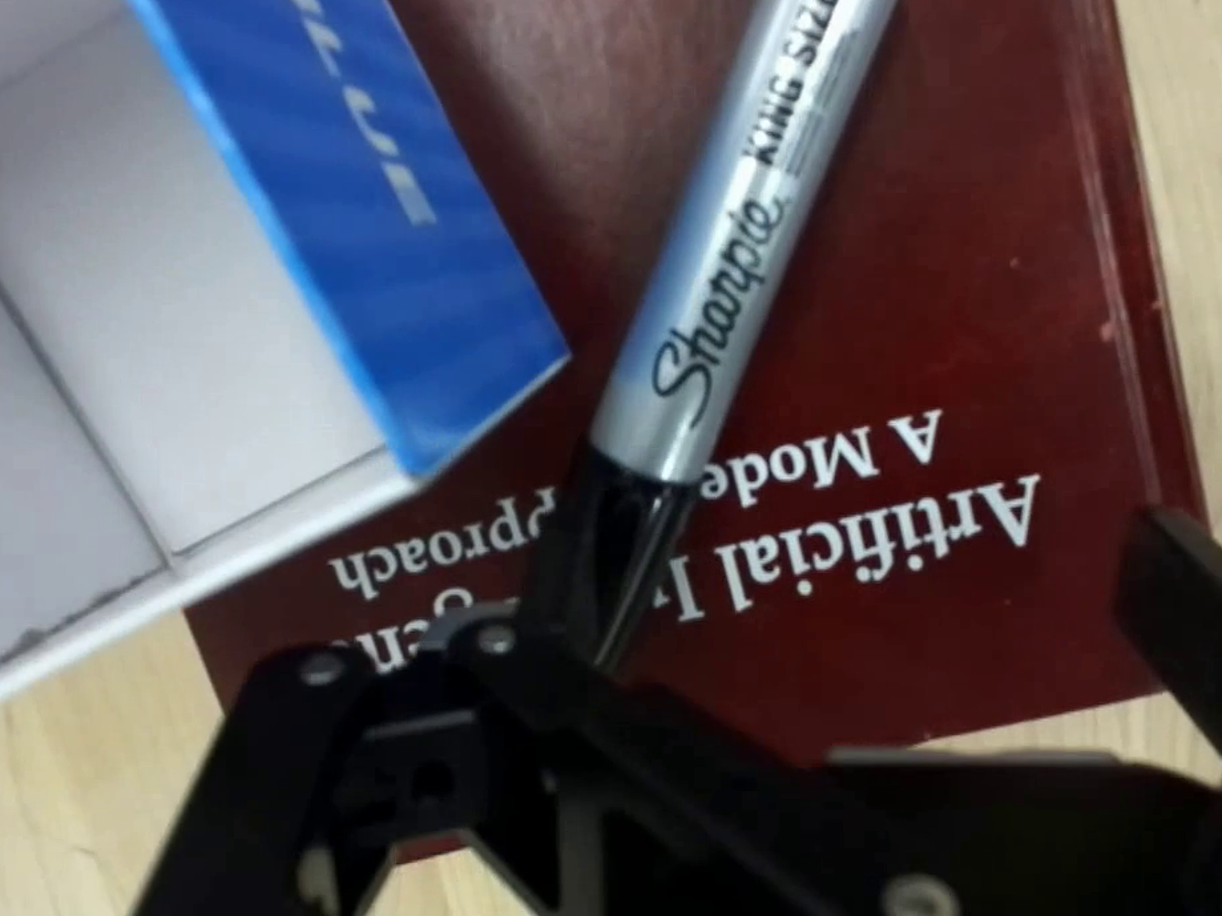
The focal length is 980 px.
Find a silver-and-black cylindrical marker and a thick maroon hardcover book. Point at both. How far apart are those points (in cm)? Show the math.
Silver-and-black cylindrical marker: at (652, 379), depth ~ 15.8 cm
Thick maroon hardcover book: at (954, 442), depth ~ 17.8 cm
Difference across the image ~ 5.5 cm
Depth difference = 17.8 - 15.8 = 2.0 cm
Distance = sqrt(difference across the image**2 + depth difference**2) = sqrt(5.5**2 + 2.0**2) = 5.9 cm
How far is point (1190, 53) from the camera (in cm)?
19.9
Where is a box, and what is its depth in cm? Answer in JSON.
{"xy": [185, 315], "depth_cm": 18.5}
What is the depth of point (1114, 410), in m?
0.175
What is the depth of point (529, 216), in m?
0.177
